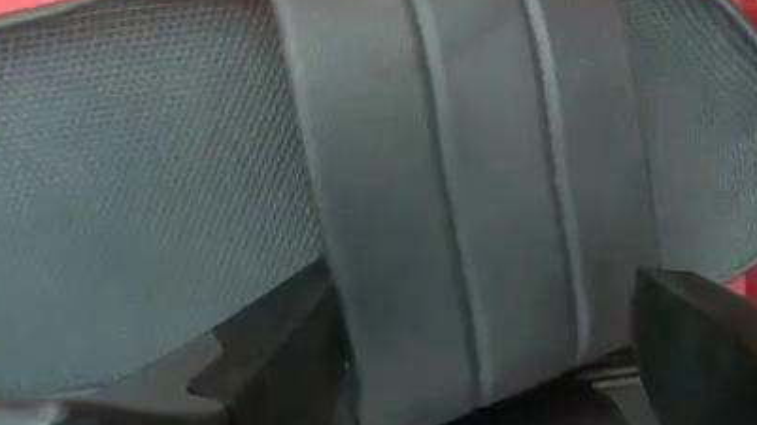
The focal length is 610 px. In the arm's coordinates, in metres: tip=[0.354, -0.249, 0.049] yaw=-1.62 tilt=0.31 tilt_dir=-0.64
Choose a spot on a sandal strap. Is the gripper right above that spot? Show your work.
Sandal strap: at (476, 167)
Where the gripper would land: (488, 272)
Offset right in the image ≈ -0.005 m
Offset up in the image ≈ 0.020 m
Image right, in the arm's axes = (cos(yaw), sin(yaw)) = (cos(-1.62), sin(-1.62)) = (-0.049, -0.999)
Image up, in the arm's axes = (-sin(yaw), cos(yaw)) = (0.999, -0.049)
Move = offset right * image right + offset up * image up = -0.005 * (-0.049, -0.999) + 0.020 * (0.999, -0.049) = (0.020, 0.004) m
New position = tip + move = (0.354, -0.249) + (0.020, 0.004) = (0.374, -0.245) m
Length of the move = sqrt(0.020^2 + 0.004^2) = 0.02040 m
Lined up (within 0.02 m)? 0.02040 >= 0.02, so no
